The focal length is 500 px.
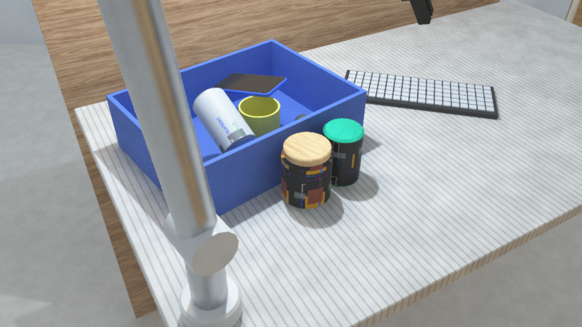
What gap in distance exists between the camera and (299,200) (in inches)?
34.23

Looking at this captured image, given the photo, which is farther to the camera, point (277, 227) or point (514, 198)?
point (514, 198)

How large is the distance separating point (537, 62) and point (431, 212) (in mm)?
706

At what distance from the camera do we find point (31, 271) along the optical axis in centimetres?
188.8

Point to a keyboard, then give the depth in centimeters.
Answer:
[426,94], 117.0 centimeters

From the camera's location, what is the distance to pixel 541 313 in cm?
174.6

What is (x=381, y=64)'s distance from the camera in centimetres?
131.7

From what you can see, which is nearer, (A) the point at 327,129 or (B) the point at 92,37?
(A) the point at 327,129

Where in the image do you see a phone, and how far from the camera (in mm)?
[251,84], 1008 mm

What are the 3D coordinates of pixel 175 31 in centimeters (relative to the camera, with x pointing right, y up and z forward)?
(-27.9, 32.1, 122.2)

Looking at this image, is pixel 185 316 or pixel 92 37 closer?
pixel 185 316

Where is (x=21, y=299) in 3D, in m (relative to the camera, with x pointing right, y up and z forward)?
(-0.957, -0.484, 1.789)

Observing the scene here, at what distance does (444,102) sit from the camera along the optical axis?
113.8 centimetres

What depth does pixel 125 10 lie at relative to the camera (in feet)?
1.31

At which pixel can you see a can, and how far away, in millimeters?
[222, 119], 871 millimeters

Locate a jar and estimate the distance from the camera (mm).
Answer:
[306, 170], 826 mm

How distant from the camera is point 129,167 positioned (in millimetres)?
977

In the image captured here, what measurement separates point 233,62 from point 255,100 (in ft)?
0.53

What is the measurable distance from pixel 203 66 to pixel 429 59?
630 millimetres

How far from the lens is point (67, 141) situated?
2525 mm

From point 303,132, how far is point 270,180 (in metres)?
0.11
